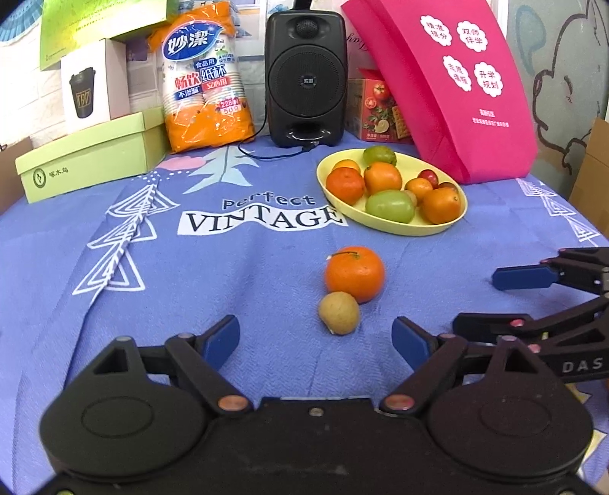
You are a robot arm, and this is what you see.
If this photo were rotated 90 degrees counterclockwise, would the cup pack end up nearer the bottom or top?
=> bottom
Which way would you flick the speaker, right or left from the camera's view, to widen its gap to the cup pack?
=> right
